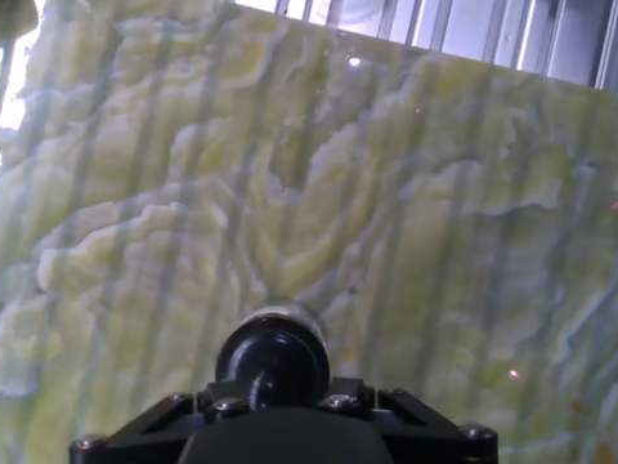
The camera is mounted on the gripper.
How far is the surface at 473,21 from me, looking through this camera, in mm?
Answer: The surface at 473,21 sits about 438 mm away.
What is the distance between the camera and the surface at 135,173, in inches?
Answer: About 17.1 in.
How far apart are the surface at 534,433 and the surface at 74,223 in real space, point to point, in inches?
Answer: About 14.7 in.
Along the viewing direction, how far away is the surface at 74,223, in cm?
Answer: About 43.3 cm.
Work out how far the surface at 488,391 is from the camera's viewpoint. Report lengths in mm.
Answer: Maybe 431 mm.
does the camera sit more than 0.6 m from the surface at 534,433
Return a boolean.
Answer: False
